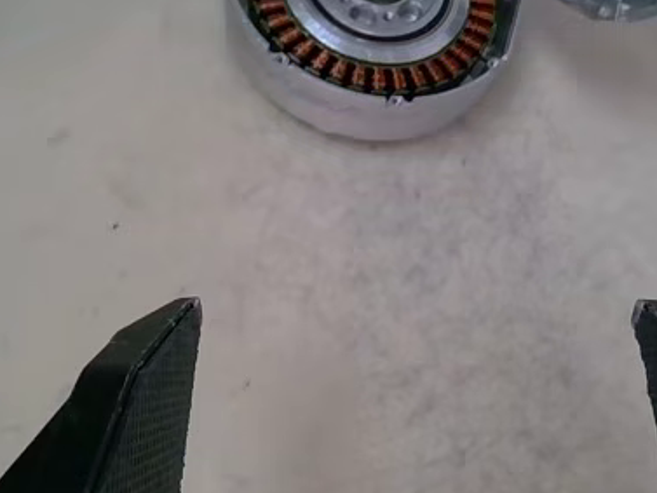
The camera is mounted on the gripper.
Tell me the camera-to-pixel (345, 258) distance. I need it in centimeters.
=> 19.4 cm
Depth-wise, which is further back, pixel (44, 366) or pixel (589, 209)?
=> pixel (589, 209)
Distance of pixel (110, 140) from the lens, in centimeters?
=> 19.5 cm
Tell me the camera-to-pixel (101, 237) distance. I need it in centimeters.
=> 18.3 cm
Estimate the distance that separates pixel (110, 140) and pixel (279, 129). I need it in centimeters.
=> 4.9 cm
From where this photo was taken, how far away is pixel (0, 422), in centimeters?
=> 16.3 cm
